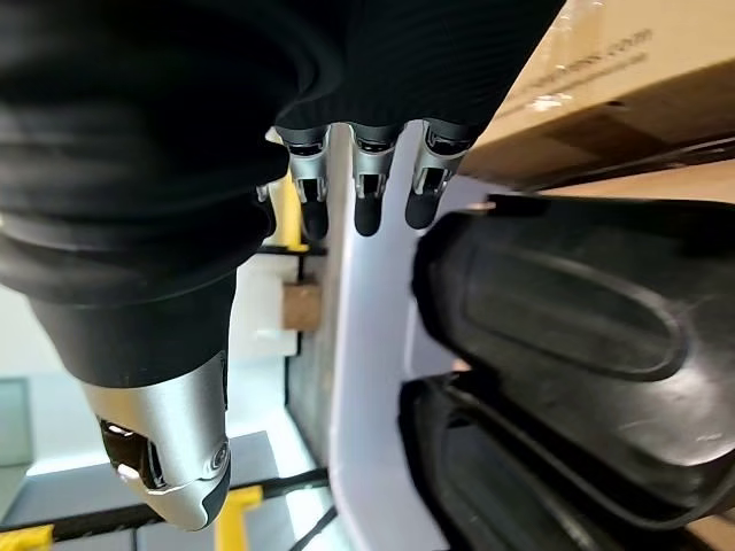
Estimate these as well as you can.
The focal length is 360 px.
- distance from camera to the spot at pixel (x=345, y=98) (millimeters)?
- 79 mm.
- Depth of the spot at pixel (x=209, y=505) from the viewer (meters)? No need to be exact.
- It's roughly 0.09 m from the lens.
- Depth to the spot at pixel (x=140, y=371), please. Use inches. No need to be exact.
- Somewhere near 3 in.
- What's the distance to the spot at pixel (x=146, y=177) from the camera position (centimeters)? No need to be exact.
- Maybe 5 cm.
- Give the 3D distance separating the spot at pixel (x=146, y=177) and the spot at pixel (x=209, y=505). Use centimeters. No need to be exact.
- About 8 cm apart.
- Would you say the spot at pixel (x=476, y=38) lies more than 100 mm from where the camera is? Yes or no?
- No
